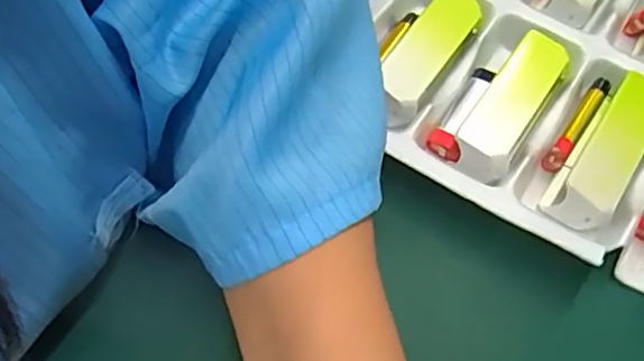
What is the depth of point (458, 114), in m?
0.31
